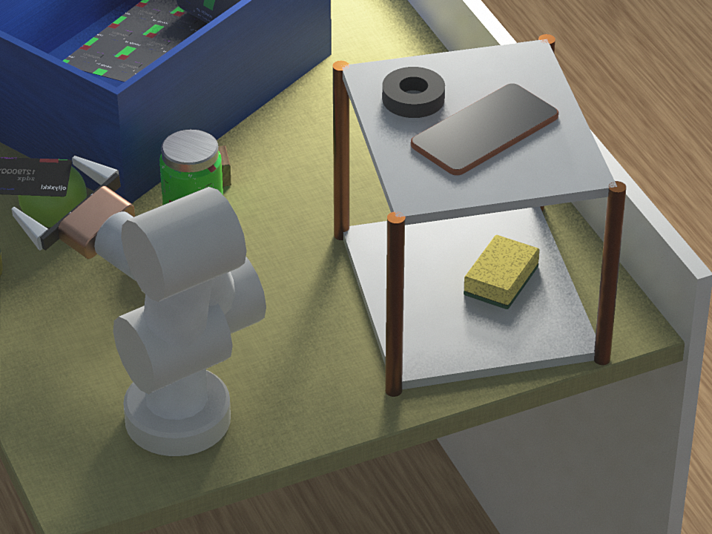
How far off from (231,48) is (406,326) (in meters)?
0.454

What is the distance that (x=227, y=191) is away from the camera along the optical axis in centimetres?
299.1

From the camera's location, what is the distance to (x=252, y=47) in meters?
3.047

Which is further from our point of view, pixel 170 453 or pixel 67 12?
pixel 67 12

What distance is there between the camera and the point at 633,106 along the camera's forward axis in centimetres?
430.3

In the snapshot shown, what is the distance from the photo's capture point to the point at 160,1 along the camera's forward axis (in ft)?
10.575

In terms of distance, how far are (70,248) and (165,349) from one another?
0.393 metres

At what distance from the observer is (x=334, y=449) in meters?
2.655

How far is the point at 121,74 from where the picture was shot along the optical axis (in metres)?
3.077

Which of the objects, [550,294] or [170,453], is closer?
[170,453]

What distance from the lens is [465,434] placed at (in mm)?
3553

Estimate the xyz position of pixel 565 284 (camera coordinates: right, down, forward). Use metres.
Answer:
(0.242, 0.020, 2.842)

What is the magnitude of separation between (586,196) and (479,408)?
27.5 centimetres

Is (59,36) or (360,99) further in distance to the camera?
(59,36)

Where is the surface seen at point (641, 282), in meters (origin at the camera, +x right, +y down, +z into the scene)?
(0.331, 0.018, 2.849)

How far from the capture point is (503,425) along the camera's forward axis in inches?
133.72

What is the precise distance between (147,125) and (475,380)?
0.520 metres
